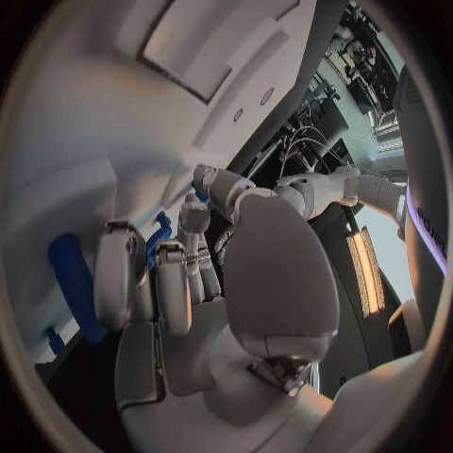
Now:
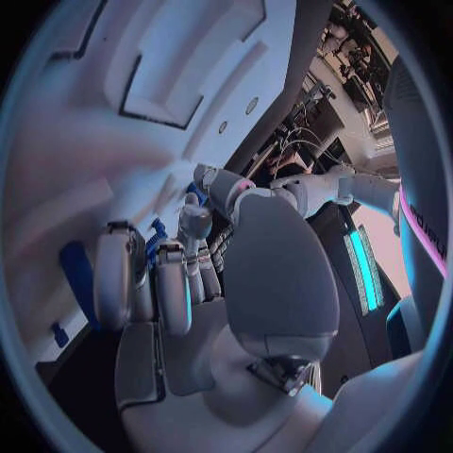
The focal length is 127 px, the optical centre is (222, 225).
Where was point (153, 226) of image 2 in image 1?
[157, 219]
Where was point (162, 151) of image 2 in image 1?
[175, 133]
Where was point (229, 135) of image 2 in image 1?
[242, 125]
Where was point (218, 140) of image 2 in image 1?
[231, 129]
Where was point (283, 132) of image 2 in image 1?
[288, 130]
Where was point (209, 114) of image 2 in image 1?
[227, 98]
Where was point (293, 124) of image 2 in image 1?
[298, 122]
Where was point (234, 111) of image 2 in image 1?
[250, 100]
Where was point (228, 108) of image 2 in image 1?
[246, 94]
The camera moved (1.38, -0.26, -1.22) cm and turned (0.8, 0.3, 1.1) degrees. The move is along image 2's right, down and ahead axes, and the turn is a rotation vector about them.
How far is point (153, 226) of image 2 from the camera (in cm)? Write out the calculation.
Same point in image 1: (157, 219)
Lens distortion: too large to triangulate
Estimated depth ~ 16.6 cm
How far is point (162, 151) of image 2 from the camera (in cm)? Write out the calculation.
Same point in image 1: (175, 133)
Lens distortion: too large to triangulate
Estimated depth ~ 9.2 cm
